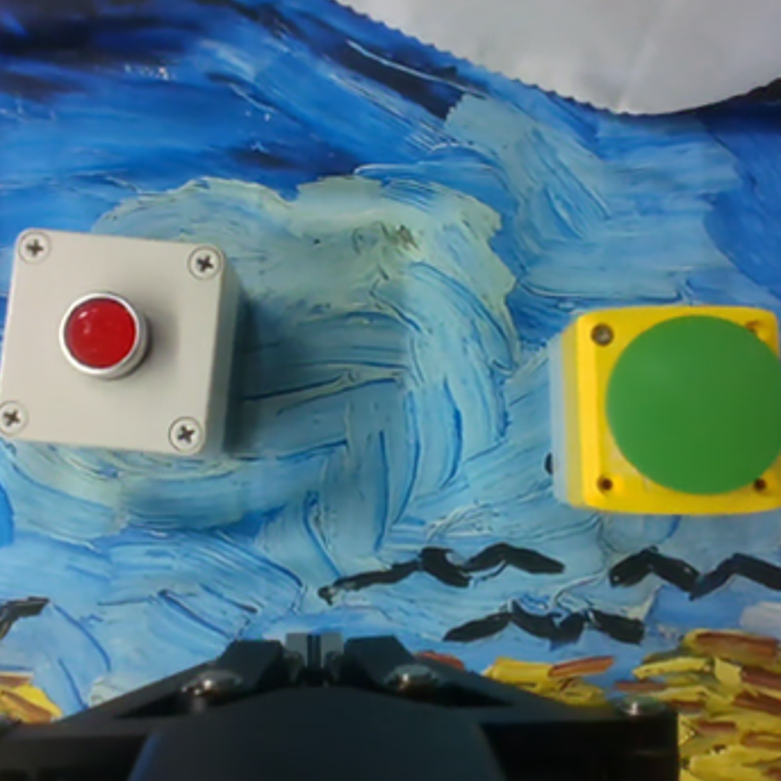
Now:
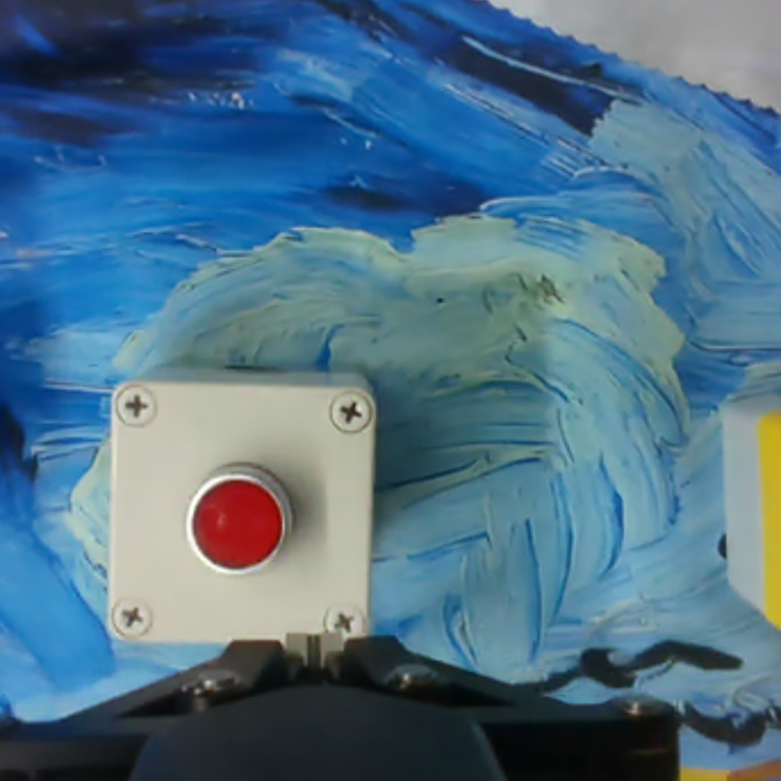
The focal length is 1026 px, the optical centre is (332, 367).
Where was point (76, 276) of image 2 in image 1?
[22, 205]
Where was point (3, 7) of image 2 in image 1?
out of view
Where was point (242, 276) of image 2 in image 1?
[156, 212]
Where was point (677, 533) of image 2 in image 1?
[507, 445]
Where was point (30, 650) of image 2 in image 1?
out of view
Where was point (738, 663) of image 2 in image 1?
[561, 568]
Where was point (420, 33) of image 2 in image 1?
[312, 35]
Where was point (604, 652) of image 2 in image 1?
[443, 551]
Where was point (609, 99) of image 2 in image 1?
[460, 93]
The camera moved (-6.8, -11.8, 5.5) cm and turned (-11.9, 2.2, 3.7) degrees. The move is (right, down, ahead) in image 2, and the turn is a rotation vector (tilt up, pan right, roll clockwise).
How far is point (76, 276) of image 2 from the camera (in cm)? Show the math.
Match in image 1: (22, 205)
Lens distortion: small
Without the rotation = (22, 205) rotated by (11.9, -2.2, -3.7) degrees = (-58, -4)
Parallax in y = -4 - 276 = -280 px
Pixels from centre = -4 - 367 = -371 px
Depth = (focal length · move down - pixels from centre · move ahead) / parallax = (1026 · (-11.8) - (-371) · 5.5) / (-280) = (-12106.8 - (-2040.5)) / (-280) = -10066.3 / (-280) = 36.0 cm
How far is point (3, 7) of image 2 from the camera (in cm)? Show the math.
Match in image 1: out of view, so can't triangulate
Depth by eye ≈ 35.3 cm
